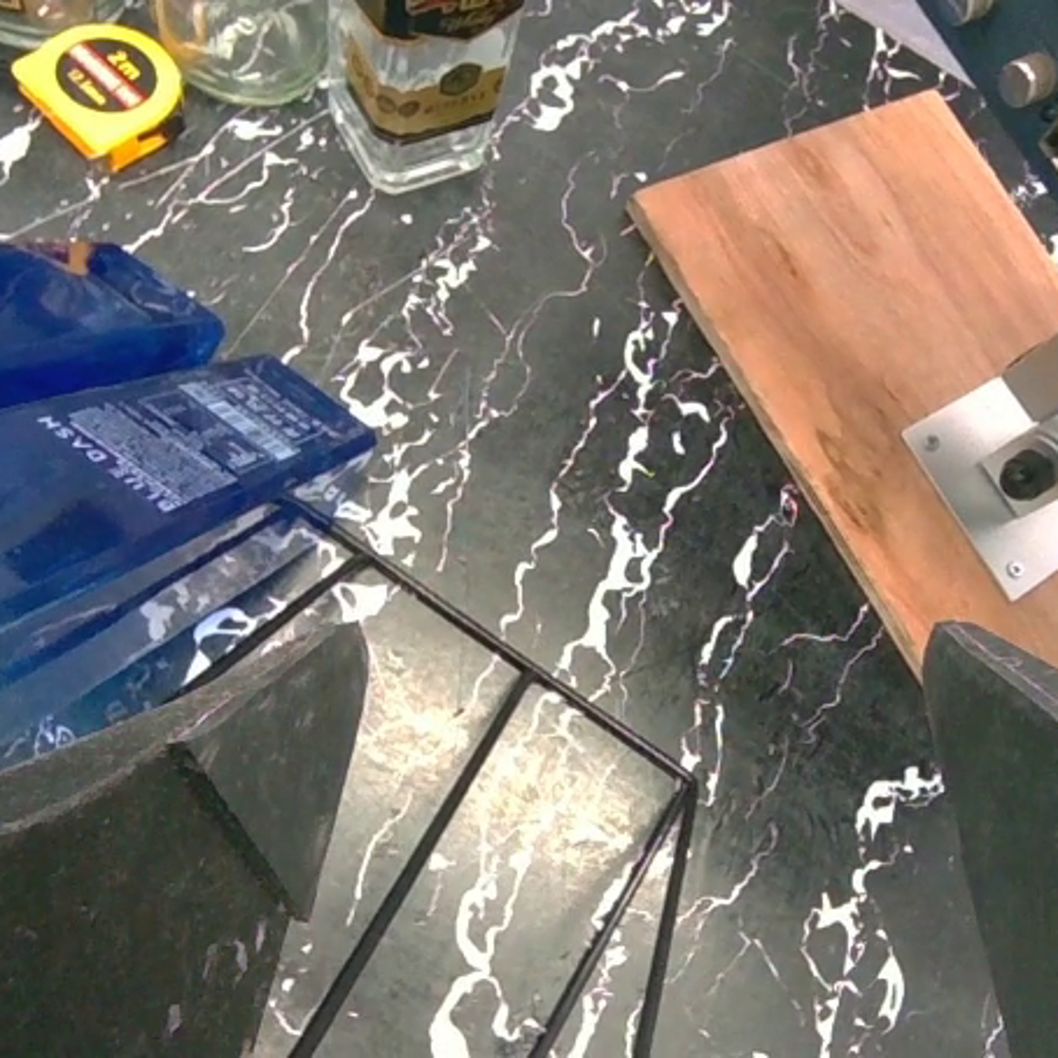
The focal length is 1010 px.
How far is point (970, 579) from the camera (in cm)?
49.3
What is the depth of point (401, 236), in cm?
47.5
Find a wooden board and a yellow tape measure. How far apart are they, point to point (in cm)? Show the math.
Wooden board: pixel (863, 276), depth ≈ 53.5 cm
Yellow tape measure: pixel (96, 78), depth ≈ 43.2 cm
Difference in the image plane ≈ 35.6 cm
Depth difference = 53.5 - 43.2 = 10.3 cm
Total distance = √(difference in the image plane² + depth difference²) = √(35.6² + 10.3²) = 37.1 cm
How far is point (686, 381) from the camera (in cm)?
49.6
